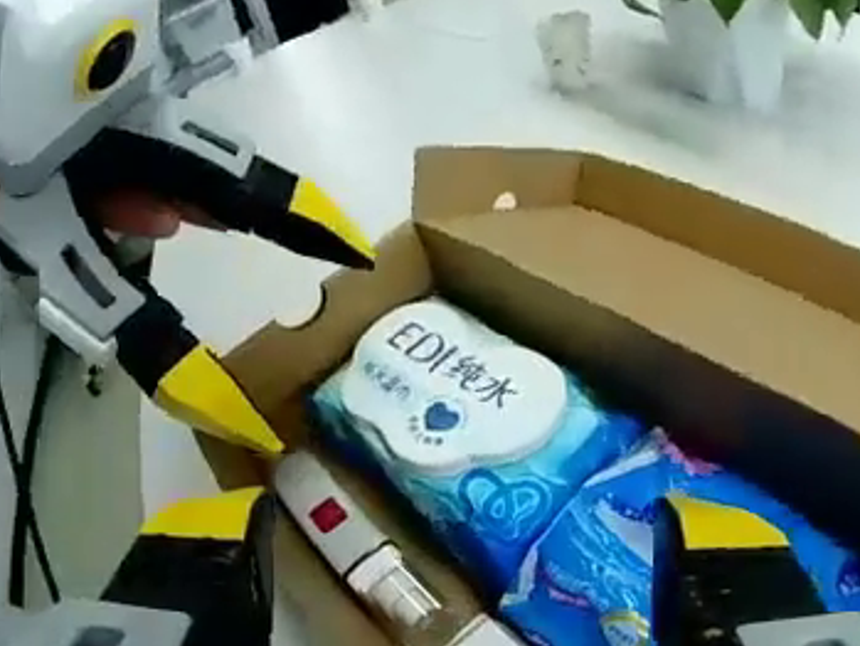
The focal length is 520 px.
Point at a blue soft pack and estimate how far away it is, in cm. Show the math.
Position in the image: (469, 420)
Opposite edges: (404, 496), (533, 353)
Apparent size = √((533 - 404)² + (496 - 353)²) = 193 px
Real size ≈ 8.0 cm
Depth = focal length · real size / apparent size = 520 · 8.0 / 193 = 21.6 cm
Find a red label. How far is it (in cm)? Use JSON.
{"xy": [326, 514], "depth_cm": 21.4}
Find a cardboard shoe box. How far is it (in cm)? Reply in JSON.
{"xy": [550, 267], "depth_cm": 23.3}
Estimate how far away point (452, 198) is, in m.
0.295
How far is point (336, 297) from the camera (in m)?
0.254
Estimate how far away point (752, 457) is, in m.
0.165
